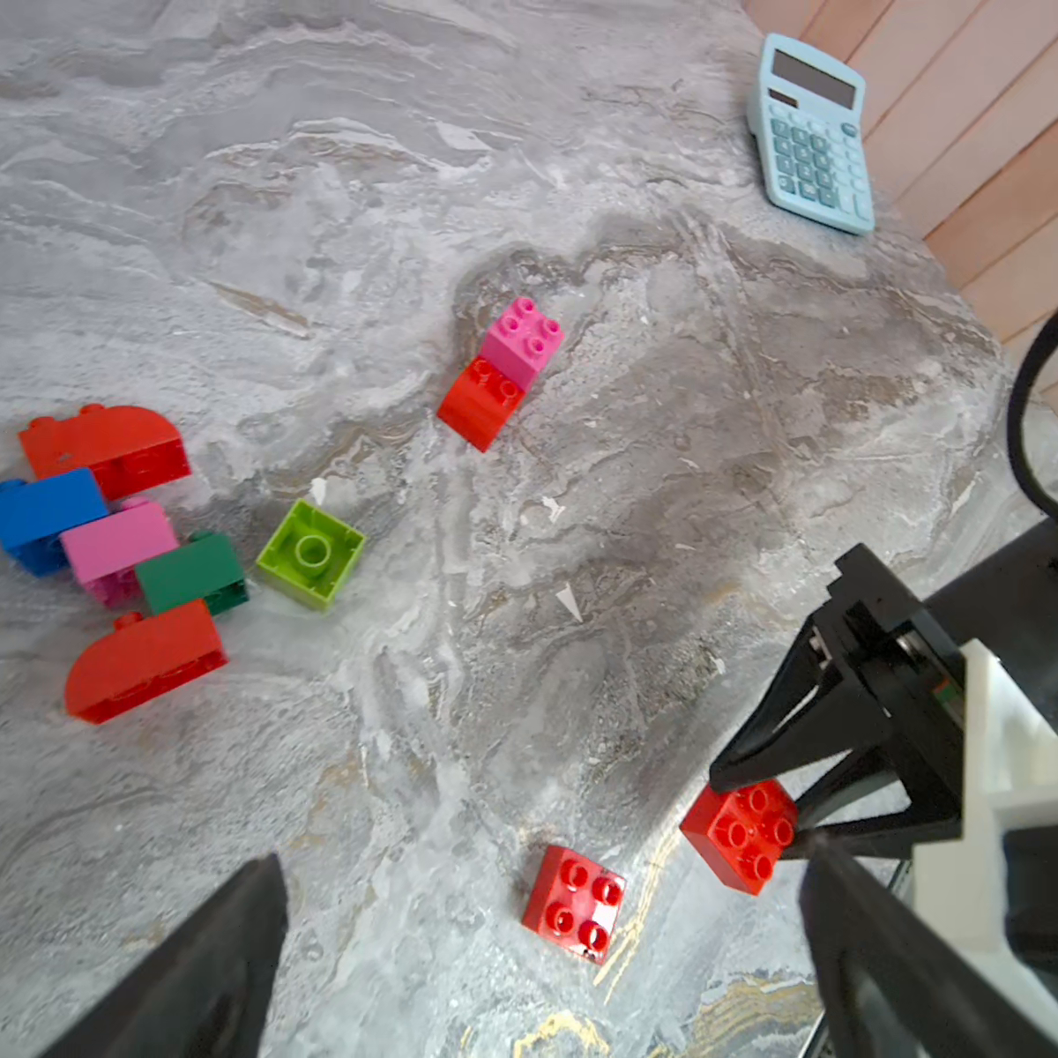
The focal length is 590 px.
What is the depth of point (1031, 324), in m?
0.603
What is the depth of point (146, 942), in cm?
20.0
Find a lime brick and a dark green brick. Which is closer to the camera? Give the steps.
Lime brick: pixel (309, 553), depth ~ 25.1 cm
Dark green brick: pixel (189, 571), depth ~ 21.5 cm
Compare the depths: 21.5 < 25.1
Closer to the camera: dark green brick
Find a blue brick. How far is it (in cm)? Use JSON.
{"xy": [40, 517], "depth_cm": 20.4}
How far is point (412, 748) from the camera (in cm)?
25.2
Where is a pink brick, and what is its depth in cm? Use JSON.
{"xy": [117, 546], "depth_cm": 20.9}
